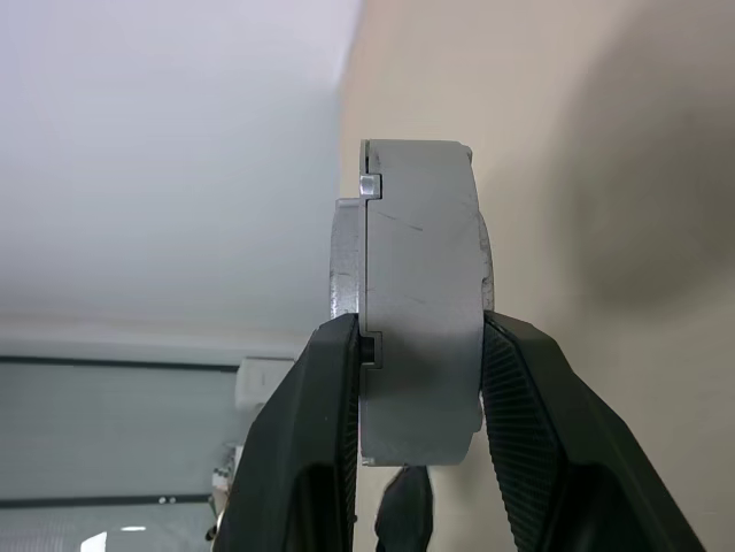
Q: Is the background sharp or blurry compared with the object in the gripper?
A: Somewhat blurry
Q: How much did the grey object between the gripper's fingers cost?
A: Can't tell from the photo
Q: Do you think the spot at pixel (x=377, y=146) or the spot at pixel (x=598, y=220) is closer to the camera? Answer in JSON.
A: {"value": "spot at pixel (x=377, y=146)"}
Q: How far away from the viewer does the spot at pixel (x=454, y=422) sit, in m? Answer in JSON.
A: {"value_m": 0.095}
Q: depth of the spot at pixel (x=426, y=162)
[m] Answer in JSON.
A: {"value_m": 0.105}
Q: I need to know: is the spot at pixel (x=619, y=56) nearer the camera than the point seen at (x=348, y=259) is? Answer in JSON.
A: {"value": false}
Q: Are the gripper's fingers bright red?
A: No, the gripper's fingers are black.
